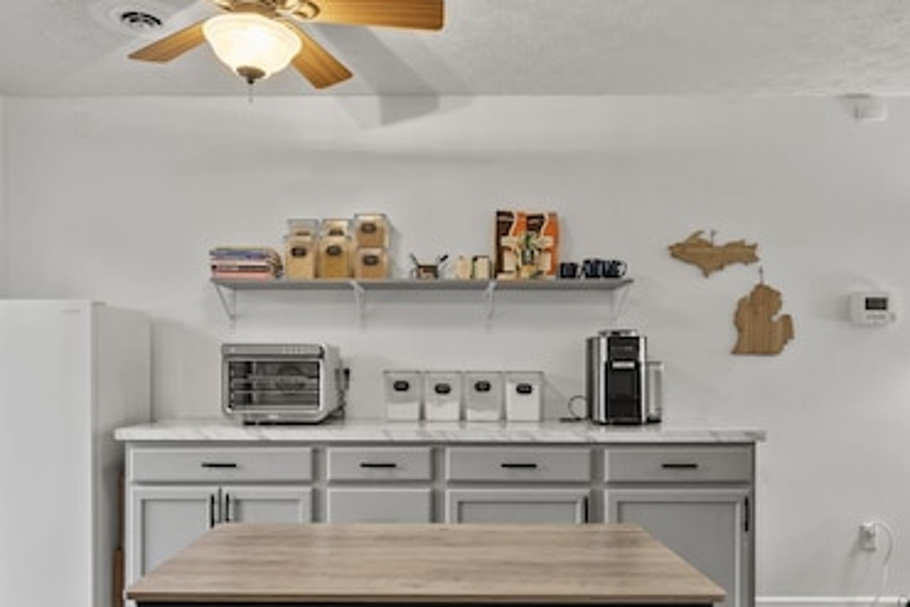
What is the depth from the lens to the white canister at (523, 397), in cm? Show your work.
Edges: (523, 371), (523, 423)
Real size across the view ≈ 23.4 cm
Size in the image = 423 − 371 = 52 px
Focal length ≈ 810 px
Distance = focal length × real size / size in the image = 810 × 23.4 / 52 = 364.5 cm
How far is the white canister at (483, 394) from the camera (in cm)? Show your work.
Edges: (483, 371), (483, 422)
Real size across the view ≈ 23.2 cm
Size in the image = 422 − 371 = 51 px
Distance = focal length × real size / size in the image = 810 × 23.2 / 51 = 368.5 cm
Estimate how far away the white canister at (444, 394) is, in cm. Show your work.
Edges: (442, 371), (442, 422)
Real size across the view ≈ 23.3 cm
Size in the image = 422 − 371 = 51 px
Distance = focal length × real size / size in the image = 810 × 23.3 / 51 = 370.1 cm
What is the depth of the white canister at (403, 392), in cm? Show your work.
Edges: (403, 369), (403, 422)
Real size across the view ≈ 24.0 cm
Size in the image = 422 − 369 = 53 px
Distance = focal length × real size / size in the image = 810 × 24.0 / 53 = 366.8 cm
